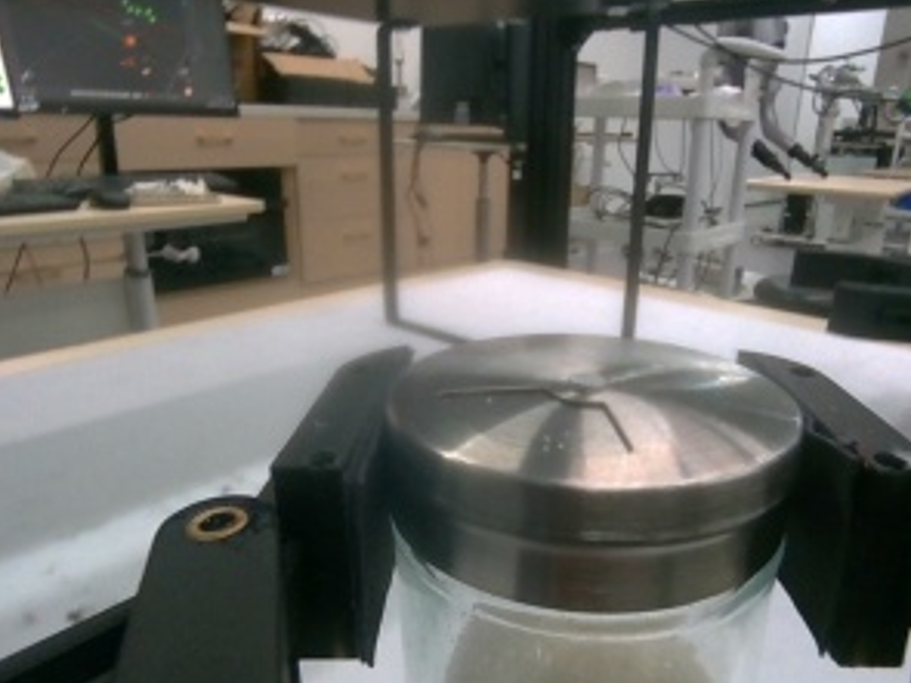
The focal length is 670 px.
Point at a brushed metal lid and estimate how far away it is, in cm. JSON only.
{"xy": [591, 431], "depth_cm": 7.5}
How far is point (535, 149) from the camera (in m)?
1.519
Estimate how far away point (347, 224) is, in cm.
301.1
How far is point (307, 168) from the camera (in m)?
2.810
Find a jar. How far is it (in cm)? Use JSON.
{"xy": [591, 598], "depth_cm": 6.8}
